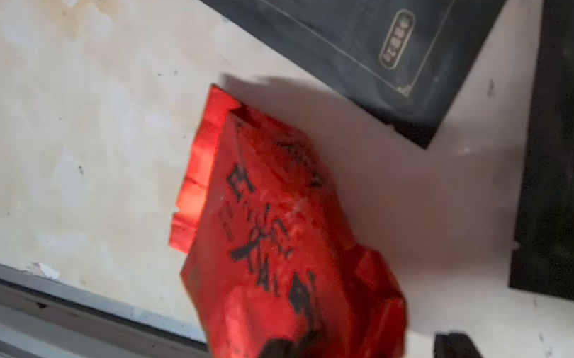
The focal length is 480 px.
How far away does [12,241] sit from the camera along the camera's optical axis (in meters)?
0.24

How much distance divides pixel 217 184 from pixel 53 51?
9.7 cm

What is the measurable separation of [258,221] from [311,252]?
19 mm

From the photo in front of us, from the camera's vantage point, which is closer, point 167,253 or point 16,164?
point 167,253

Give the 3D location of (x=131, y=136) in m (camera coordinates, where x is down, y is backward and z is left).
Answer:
(-0.015, -0.177, 0.053)

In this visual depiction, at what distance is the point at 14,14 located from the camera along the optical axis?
0.618ft

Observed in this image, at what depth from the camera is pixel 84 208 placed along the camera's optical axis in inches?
8.13

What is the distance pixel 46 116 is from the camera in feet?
0.65

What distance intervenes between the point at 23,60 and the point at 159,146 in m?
0.07

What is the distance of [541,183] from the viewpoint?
0.10 metres

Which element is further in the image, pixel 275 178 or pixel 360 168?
pixel 360 168

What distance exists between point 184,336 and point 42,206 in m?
0.08

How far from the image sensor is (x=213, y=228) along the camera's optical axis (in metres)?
0.13

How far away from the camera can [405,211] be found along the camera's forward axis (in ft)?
0.42

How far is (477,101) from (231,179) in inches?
2.48

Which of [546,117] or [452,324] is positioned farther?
[452,324]

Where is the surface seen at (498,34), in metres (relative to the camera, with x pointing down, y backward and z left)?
(-0.031, -0.100, -0.048)

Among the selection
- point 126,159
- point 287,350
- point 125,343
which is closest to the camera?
point 287,350

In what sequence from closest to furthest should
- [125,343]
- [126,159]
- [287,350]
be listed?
[287,350], [126,159], [125,343]

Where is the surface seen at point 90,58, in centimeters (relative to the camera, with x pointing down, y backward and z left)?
(-4.1, -17.5, 6.8)

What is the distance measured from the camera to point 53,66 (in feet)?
0.61

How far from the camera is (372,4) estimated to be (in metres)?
0.11

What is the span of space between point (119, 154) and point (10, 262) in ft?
0.34
